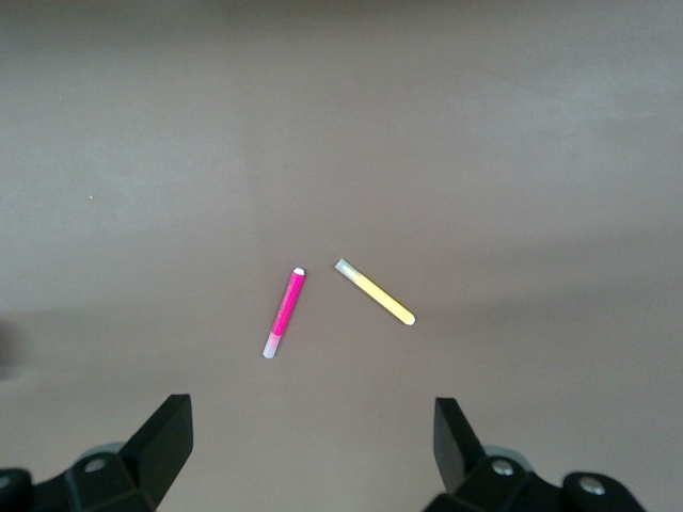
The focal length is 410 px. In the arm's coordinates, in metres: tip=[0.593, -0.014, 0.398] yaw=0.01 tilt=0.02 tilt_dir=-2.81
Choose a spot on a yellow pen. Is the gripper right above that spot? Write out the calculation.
Yellow pen: pixel (352, 274)
Going straight down, the gripper lands at: (340, 265)
Offset right in the image: about 0.017 m
Offset up in the image: about -0.012 m
Image right, in the arm's axes = (cos(yaw), sin(yaw)) = (cos(0.01), sin(0.01)) = (1.000, 0.010)
Image up, in the arm's axes = (-sin(yaw), cos(yaw)) = (-0.010, 1.000)
Move = offset right * image right + offset up * image up = 0.017 * (1.000, 0.010) + (-0.012) * (-0.010, 1.000) = (0.017, -0.012) m
New position = tip + move = (0.593, -0.014) + (0.017, -0.012) = (0.610, -0.026) m
Length of the move = sqrt(0.017^2 + (-0.012)^2) = 0.021 m
Lined up (within 0.02 m)? 0.021 >= 0.02, so no
